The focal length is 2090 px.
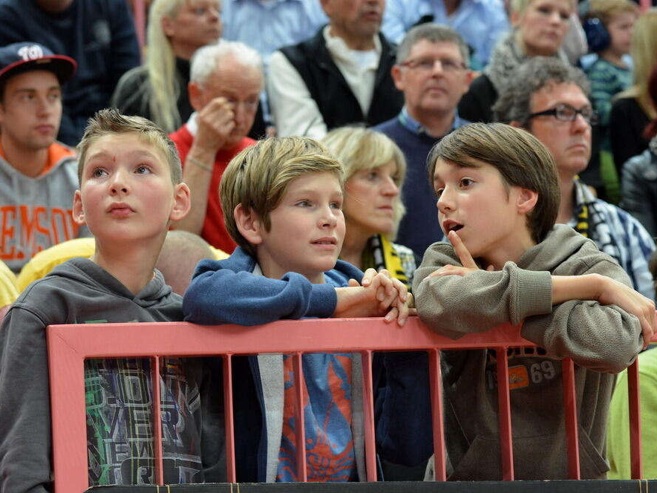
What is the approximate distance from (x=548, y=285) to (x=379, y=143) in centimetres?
420

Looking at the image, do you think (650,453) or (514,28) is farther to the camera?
(514,28)

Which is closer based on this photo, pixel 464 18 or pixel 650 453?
pixel 650 453

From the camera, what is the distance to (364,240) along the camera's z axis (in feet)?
28.6

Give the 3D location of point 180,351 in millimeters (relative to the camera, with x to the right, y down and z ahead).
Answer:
(-326, 232, 4621)

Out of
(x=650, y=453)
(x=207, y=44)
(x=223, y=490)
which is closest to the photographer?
(x=223, y=490)

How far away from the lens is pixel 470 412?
201 inches

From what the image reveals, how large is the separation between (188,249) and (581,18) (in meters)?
8.46

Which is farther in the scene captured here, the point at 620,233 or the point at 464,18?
the point at 464,18

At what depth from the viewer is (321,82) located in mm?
11133

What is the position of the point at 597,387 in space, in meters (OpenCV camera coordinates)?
(0.65, 0.34, 5.05)

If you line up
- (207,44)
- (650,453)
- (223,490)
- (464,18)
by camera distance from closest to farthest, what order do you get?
1. (223,490)
2. (650,453)
3. (207,44)
4. (464,18)

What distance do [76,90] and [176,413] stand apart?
6845 millimetres

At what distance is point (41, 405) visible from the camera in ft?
15.1

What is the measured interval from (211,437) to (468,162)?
93 cm

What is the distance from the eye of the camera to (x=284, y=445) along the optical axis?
16.8 ft

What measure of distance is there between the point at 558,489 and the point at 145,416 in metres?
1.00

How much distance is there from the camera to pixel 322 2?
1157cm

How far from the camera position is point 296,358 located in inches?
184

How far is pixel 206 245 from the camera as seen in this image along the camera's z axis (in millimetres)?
7105

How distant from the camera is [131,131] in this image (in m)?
5.36

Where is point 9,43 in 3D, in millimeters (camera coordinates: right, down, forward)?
(-1722, -1096, 11296)

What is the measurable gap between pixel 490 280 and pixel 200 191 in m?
4.41
